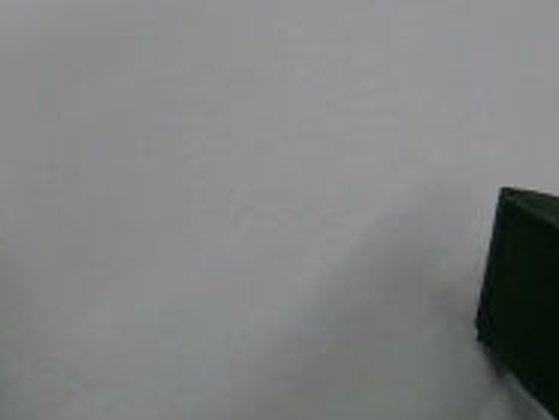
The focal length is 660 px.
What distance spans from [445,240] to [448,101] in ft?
0.094

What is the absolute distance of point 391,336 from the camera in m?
0.107

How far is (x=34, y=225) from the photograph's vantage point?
103 millimetres

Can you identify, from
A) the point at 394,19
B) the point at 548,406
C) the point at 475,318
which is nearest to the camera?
the point at 548,406

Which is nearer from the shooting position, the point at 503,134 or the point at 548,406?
the point at 548,406

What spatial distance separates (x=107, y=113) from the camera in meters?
0.115

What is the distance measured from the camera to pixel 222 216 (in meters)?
0.110

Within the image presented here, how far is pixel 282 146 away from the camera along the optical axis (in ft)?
0.388

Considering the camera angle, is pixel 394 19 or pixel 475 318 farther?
pixel 394 19

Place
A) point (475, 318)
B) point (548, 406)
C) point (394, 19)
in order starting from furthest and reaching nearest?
point (394, 19) → point (475, 318) → point (548, 406)

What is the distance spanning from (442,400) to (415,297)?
16 millimetres

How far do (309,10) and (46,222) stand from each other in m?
0.067

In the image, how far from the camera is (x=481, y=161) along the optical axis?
12.5cm

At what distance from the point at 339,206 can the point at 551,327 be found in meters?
0.039

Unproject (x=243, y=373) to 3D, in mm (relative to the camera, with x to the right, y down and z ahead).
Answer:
(-6, 24, 100)

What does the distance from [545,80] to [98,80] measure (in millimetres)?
85

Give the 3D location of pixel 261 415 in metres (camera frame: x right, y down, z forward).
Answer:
(-0.003, 0.030, 0.098)

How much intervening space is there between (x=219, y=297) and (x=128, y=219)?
0.065ft

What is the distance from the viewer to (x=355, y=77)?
0.419 feet

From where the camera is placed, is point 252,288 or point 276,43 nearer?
point 252,288

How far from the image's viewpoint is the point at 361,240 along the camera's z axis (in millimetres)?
113

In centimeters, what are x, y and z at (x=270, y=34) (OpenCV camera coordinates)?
(-0.2, -3.4, 12.9)

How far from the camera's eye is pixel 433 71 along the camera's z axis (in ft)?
0.433
